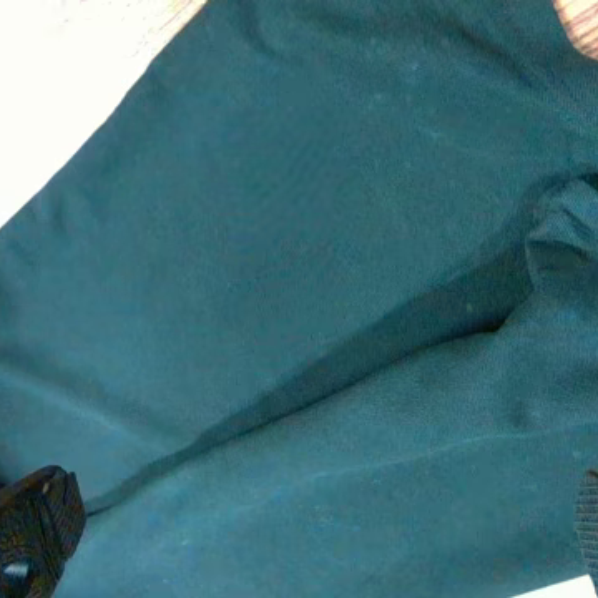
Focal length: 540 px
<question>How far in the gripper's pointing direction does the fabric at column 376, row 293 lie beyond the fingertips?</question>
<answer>14.6cm</answer>
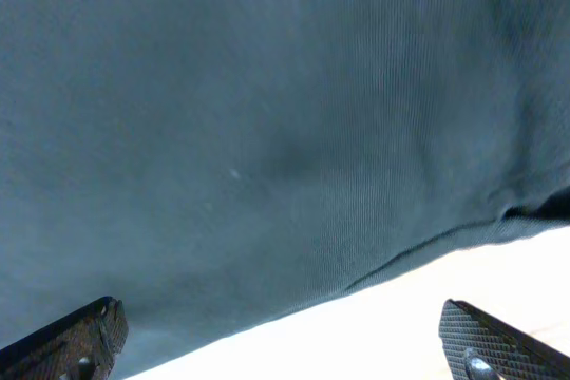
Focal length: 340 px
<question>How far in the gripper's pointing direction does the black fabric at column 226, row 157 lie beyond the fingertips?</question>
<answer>5.5cm</answer>
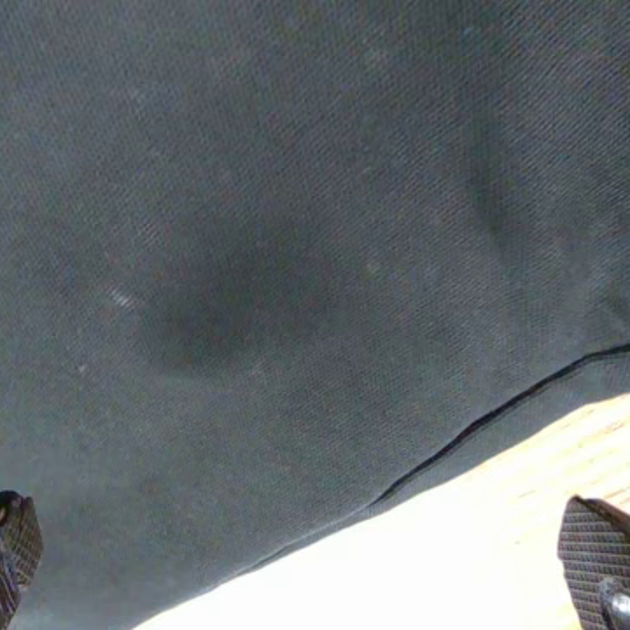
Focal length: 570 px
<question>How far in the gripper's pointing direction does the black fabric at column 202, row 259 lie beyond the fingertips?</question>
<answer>3.2cm</answer>
